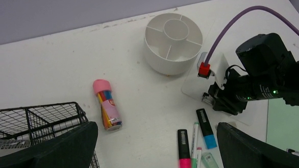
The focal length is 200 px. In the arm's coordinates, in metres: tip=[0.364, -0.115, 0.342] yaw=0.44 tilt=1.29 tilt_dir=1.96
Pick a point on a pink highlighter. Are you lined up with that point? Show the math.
Pink highlighter: at (183, 151)
Going straight down, the gripper lands at: (141, 167)
Offset right in the image ≈ 0.098 m
Offset up in the image ≈ 0.035 m
Image right, in the arm's axes = (cos(yaw), sin(yaw)) = (cos(0.44), sin(0.44)) = (0.905, 0.426)
Image up, in the arm's axes = (-sin(yaw), cos(yaw)) = (-0.426, 0.905)
Move = offset right · image right + offset up · image up = 0.098 · (0.905, 0.426) + 0.035 · (-0.426, 0.905) = (0.074, 0.073) m
Target = tip + move = (0.364, -0.115) + (0.074, 0.073) = (0.438, -0.042) m
Length of the move = √(0.074² + 0.073²) = 0.104 m
Lined up (within 0.02 m)? 0.104 ≥ 0.02, so no
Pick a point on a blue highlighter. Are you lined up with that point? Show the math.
Blue highlighter: at (206, 128)
Going straight down, the gripper lands at: (141, 167)
Offset right in the image ≈ 0.158 m
Offset up in the image ≈ 0.095 m
Image right, in the arm's axes = (cos(yaw), sin(yaw)) = (cos(0.44), sin(0.44)) = (0.905, 0.426)
Image up, in the arm's axes = (-sin(yaw), cos(yaw)) = (-0.426, 0.905)
Move = offset right · image right + offset up · image up = 0.158 · (0.905, 0.426) + 0.095 · (-0.426, 0.905) = (0.103, 0.153) m
Target = tip + move = (0.364, -0.115) + (0.103, 0.153) = (0.467, 0.038) m
Length of the move = √(0.103² + 0.153²) = 0.184 m
Lined up (within 0.02 m)? 0.184 ≥ 0.02, so no
